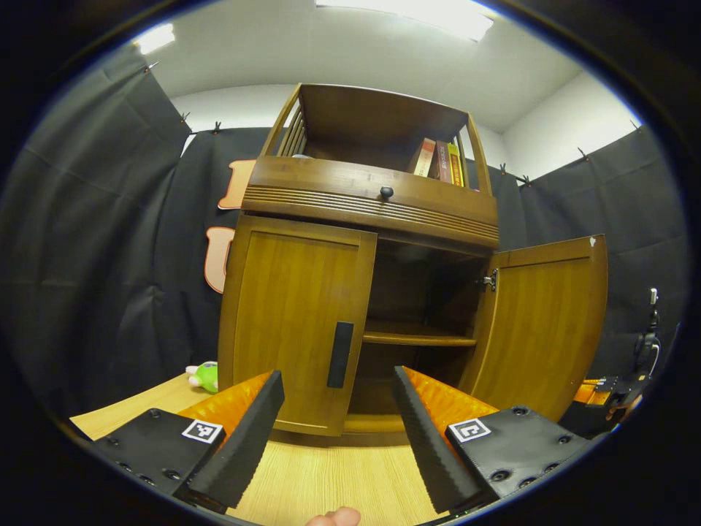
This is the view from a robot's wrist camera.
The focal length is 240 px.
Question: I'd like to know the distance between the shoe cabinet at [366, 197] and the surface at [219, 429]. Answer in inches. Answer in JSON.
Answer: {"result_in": 18.2}

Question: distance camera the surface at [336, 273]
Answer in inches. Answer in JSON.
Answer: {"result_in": 17.1}

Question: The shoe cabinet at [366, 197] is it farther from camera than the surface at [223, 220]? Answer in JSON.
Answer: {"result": false}

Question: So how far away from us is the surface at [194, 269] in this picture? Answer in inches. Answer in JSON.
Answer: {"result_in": 33.1}

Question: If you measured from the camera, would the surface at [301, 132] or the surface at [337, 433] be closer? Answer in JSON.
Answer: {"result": "surface at [337, 433]"}

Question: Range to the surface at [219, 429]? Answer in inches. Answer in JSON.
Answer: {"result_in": 2.4}

